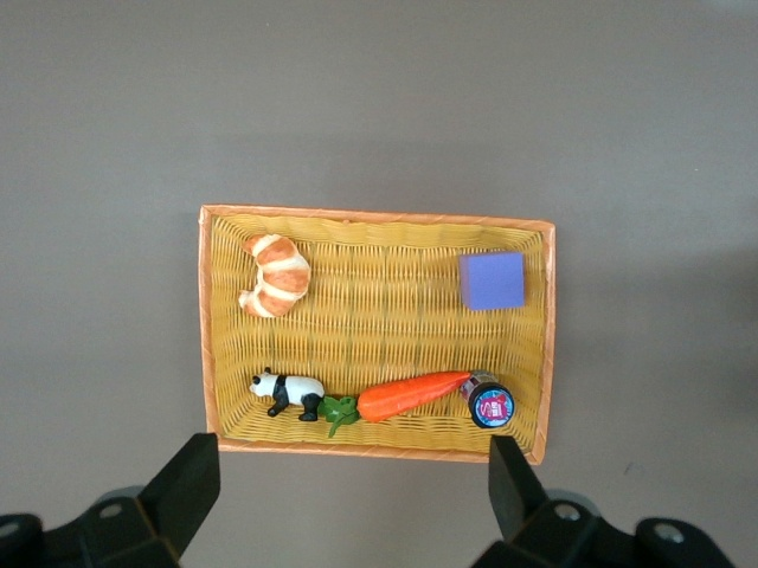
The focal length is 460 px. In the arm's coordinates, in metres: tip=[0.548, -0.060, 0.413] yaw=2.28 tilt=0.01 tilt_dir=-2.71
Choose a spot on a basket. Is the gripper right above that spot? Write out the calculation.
Basket: pixel (383, 316)
Where the gripper would land: (374, 314)
Error right in the picture ≈ 0.011 m
Error up in the picture ≈ -0.003 m
Picture right, in the arm's axes = (cos(yaw), sin(yaw)) = (cos(2.28), sin(2.28)) = (-0.651, 0.759)
Picture up, in the arm's axes = (-sin(yaw), cos(yaw)) = (-0.759, -0.651)
Move = error right × picture right + error up × picture up = 0.011 × (-0.651, 0.759) + (-0.003) × (-0.759, -0.651) = (-0.005, 0.010) m
New position = tip + move = (0.548, -0.060) + (-0.005, 0.010) = (0.543, -0.050) m
Distance to move = √((-0.005)² + 0.010²) = 0.011 m
Lined up (within 0.02 m)? 0.011 < 0.02, so yes
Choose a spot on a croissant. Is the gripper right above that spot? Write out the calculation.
Croissant: pixel (282, 281)
Where the gripper would land: (374, 314)
Error right in the picture ≈ -0.102 m
Error up in the picture ≈ 0.047 m
Picture right, in the arm's axes = (cos(yaw), sin(yaw)) = (cos(2.28), sin(2.28)) = (-0.651, 0.759)
Picture up, in the arm's axes = (-sin(yaw), cos(yaw)) = (-0.759, -0.651)
Move = error right × picture right + error up × picture up = -0.102 × (-0.651, 0.759) + 0.047 × (-0.759, -0.651) = (0.031, -0.108) m
New position = tip + move = (0.548, -0.060) + (0.031, -0.108) = (0.579, -0.168) m
Distance to move = √(0.031² + (-0.108)²) = 0.112 m
Lined up (within 0.02 m)? 0.112 ≥ 0.02, so no
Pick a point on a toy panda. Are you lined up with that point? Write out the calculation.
Toy panda: pixel (303, 391)
Where the gripper would land: (374, 314)
Error right in the picture ≈ -0.086 m
Error up in the picture ≈ -0.088 m
Picture right, in the arm's axes = (cos(yaw), sin(yaw)) = (cos(2.28), sin(2.28)) = (-0.651, 0.759)
Picture up, in the arm's axes = (-sin(yaw), cos(yaw)) = (-0.759, -0.651)
Move = error right × picture right + error up × picture up = -0.086 × (-0.651, 0.759) + (-0.088) × (-0.759, -0.651) = (0.123, -0.008) m
New position = tip + move = (0.548, -0.060) + (0.123, -0.008) = (0.671, -0.068) m
Distance to move = √(0.123² + (-0.008)²) = 0.123 m
Lined up (within 0.02 m)? 0.123 ≥ 0.02, so no
